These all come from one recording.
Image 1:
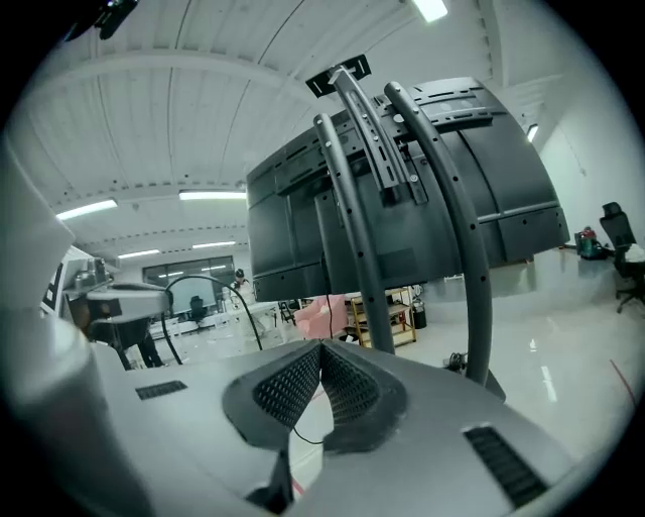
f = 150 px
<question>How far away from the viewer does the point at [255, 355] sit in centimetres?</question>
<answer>Roughly 8 cm from the viewpoint.</answer>
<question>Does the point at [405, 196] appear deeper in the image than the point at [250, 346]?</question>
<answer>No</answer>
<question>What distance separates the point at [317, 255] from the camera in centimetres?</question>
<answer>Around 47 cm.</answer>
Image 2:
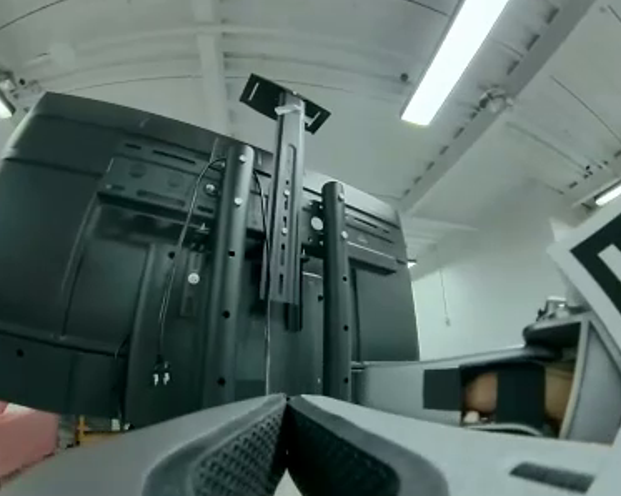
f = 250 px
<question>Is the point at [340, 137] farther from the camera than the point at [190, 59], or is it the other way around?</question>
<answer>The point at [340, 137], by depth.</answer>
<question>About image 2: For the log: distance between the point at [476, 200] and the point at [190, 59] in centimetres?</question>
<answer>Approximately 324 cm.</answer>
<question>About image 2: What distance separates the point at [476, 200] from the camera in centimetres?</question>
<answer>Close to 285 cm.</answer>
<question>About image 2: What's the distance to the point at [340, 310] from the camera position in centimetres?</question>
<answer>Estimated at 44 cm.</answer>
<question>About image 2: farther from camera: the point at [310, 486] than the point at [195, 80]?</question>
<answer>No</answer>
